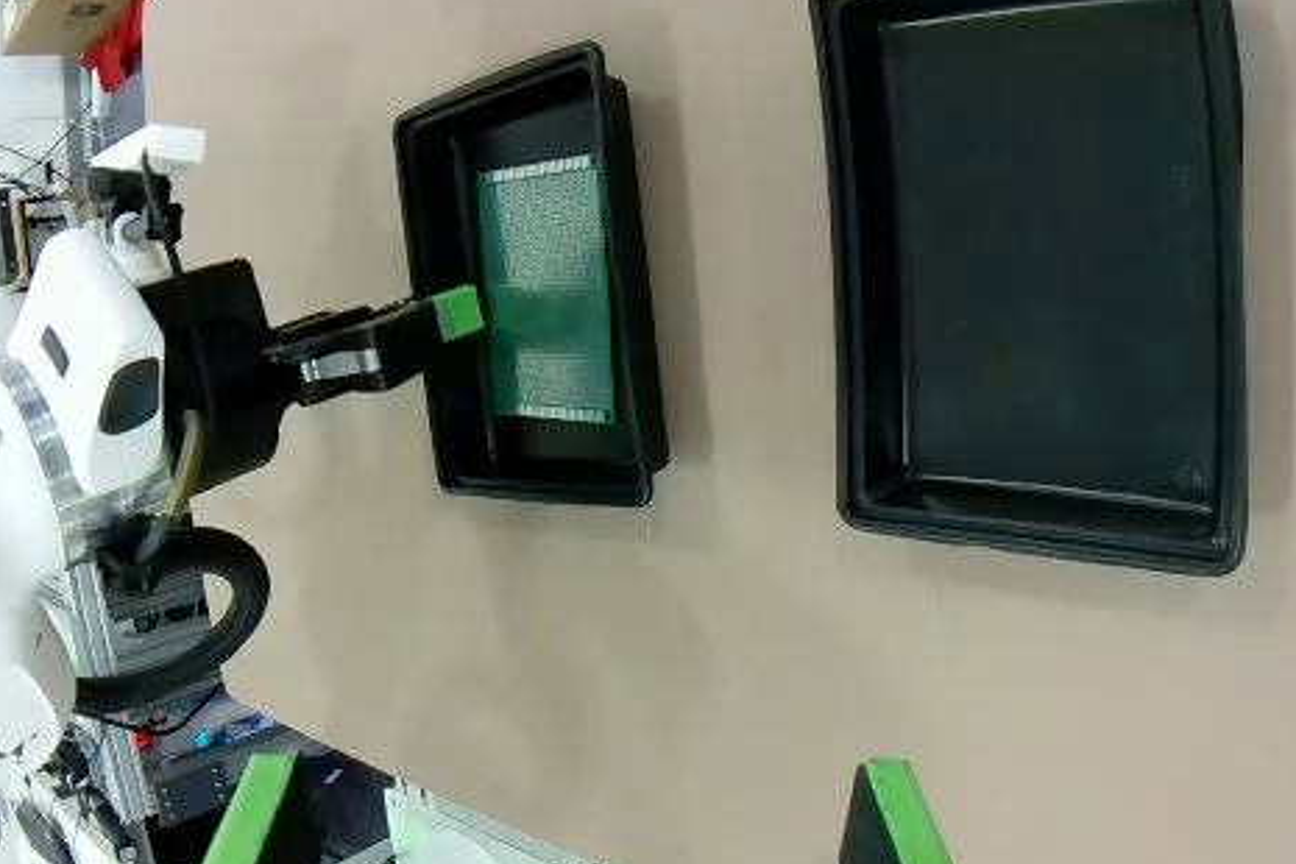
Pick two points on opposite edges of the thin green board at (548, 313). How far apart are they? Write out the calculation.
Actual span ≈ 12.0 cm
Edges: (538, 162), (555, 418)
Span in the image = √((555 - 538)² + (418 - 162)²) = 257 px
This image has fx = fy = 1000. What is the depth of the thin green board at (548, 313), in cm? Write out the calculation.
Distance from the camera = focal length · actual span / span in the image = 1000 · 12.0 / 257 = 46.7 cm
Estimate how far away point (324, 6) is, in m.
0.531
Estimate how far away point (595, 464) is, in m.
0.454
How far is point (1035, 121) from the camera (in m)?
0.285
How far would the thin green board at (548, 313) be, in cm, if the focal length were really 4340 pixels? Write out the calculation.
Distance from the camera = focal length · actual span / span in the image = 4340 · 12.0 / 257 = 202.6 cm
